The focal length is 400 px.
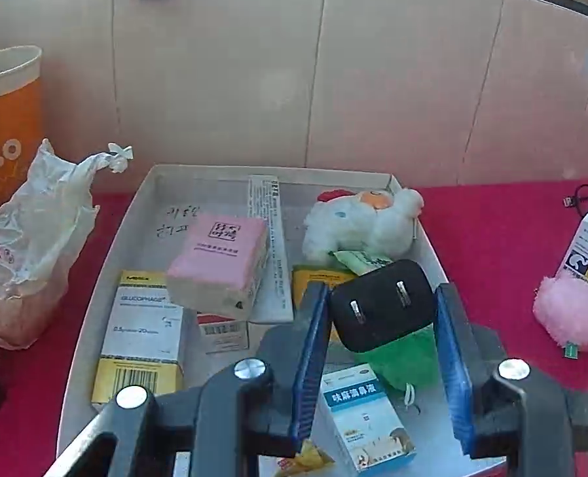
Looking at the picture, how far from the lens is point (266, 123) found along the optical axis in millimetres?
392

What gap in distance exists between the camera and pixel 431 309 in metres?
0.11

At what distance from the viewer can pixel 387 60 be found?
14.42 inches

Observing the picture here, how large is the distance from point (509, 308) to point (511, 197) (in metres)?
0.20

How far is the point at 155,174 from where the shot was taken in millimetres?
384

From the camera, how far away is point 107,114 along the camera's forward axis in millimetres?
358

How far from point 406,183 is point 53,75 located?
0.41 meters

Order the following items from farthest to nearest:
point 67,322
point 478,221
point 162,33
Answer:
point 478,221 → point 162,33 → point 67,322

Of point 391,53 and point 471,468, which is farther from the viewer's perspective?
point 391,53

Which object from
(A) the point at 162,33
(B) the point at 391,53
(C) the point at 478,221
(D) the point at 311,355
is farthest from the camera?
(C) the point at 478,221

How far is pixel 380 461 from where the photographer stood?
7.68 inches

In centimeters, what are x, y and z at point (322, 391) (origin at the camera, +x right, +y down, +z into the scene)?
(1.4, 9.2, 23.1)

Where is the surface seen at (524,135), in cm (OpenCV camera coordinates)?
(29.5, -13.1, 44.8)

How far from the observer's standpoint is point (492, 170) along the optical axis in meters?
0.47

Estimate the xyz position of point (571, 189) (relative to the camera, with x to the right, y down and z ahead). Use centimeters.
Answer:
(39.8, -6.3, 48.1)

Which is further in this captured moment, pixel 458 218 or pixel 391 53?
pixel 458 218

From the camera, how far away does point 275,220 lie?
327mm

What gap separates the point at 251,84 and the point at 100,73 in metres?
0.15

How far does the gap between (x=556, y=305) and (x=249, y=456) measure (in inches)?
11.75

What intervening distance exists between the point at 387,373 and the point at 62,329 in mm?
241

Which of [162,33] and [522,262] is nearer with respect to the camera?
[162,33]

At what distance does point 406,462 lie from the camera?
0.21 m

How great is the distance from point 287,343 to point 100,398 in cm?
18.7
